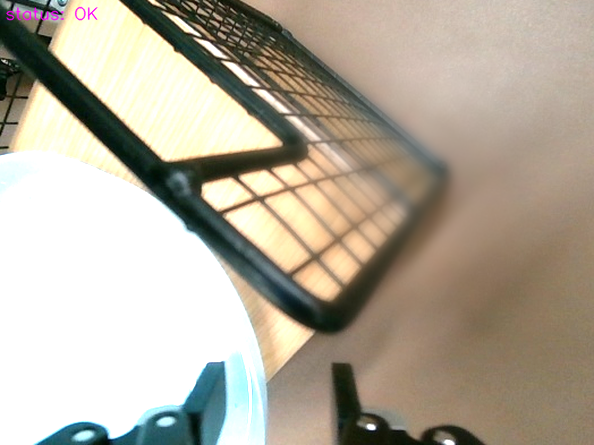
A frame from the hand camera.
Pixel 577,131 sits 25 centimetres from the camera.
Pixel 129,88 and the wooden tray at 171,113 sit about 2 centimetres from each other.
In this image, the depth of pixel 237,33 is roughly 19 centimetres.
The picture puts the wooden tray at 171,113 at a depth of 16 centimetres.
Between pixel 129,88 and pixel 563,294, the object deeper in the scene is pixel 563,294.
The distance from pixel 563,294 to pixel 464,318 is 6 centimetres.
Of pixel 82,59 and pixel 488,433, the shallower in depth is pixel 82,59.
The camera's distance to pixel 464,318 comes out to 30 centimetres.
